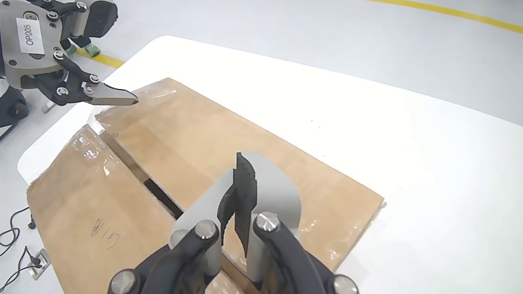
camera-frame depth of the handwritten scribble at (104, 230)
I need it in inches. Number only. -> 8.1
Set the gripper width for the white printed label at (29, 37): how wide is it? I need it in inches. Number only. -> 0.7
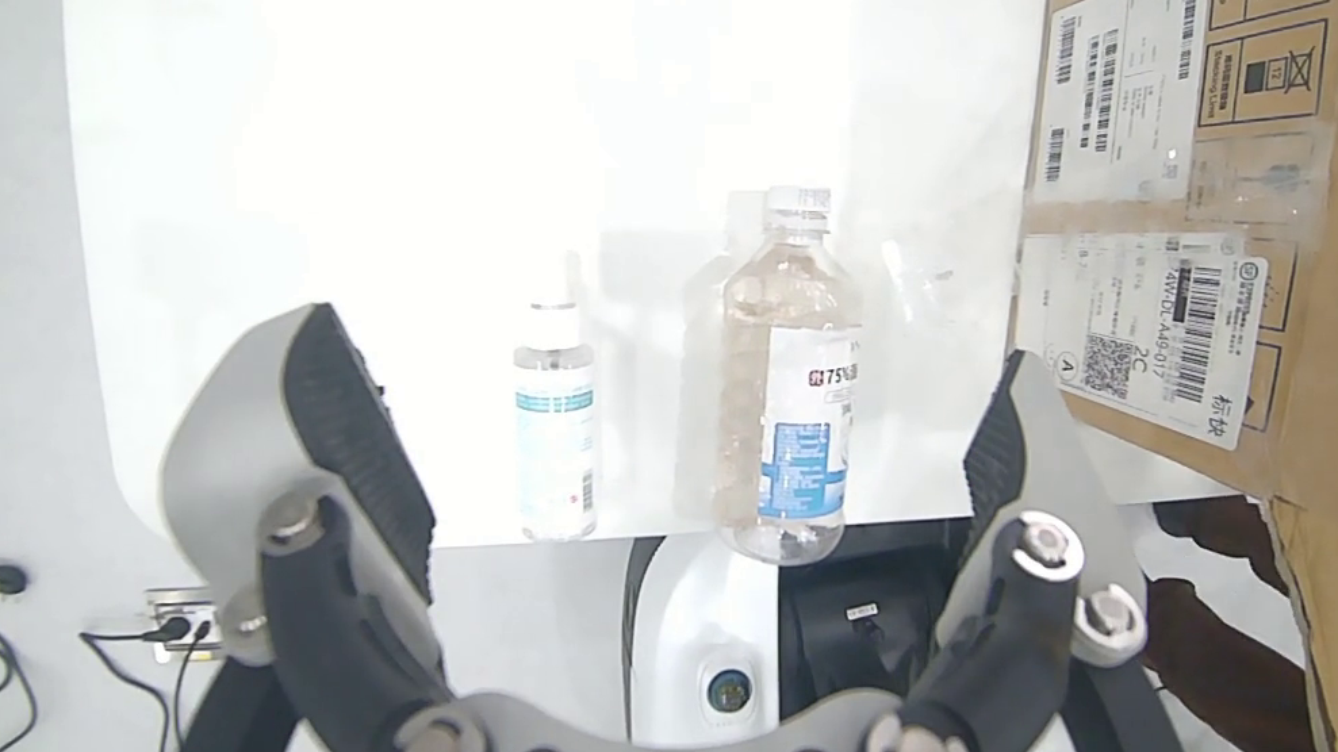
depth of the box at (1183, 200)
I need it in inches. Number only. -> 10.3
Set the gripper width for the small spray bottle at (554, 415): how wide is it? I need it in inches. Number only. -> 1.5
